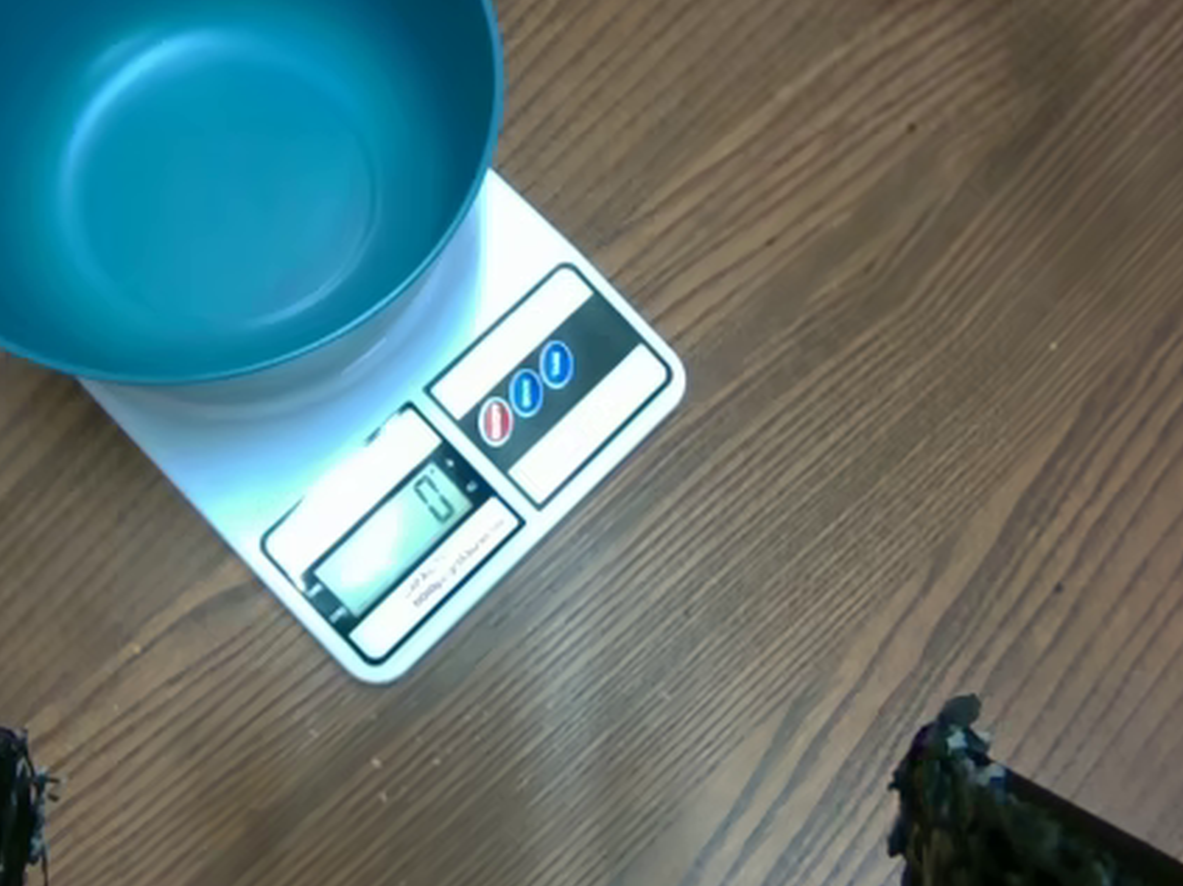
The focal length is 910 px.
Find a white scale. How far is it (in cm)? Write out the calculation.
Position in the image: (378, 482)
Edges: (230, 542), (557, 233)
Size in the image = √((557 − 230)² + (542 − 233)²) = 450 px
Physical size ≈ 15.1 cm
Distance from the camera = focal length × physical size ÷ size in the image = 910 × 15.1 ÷ 450 = 30.5 cm
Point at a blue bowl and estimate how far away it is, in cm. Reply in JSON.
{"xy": [174, 135], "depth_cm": 29.6}
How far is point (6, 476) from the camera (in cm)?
31.2
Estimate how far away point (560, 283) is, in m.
0.311
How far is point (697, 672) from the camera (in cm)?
30.7
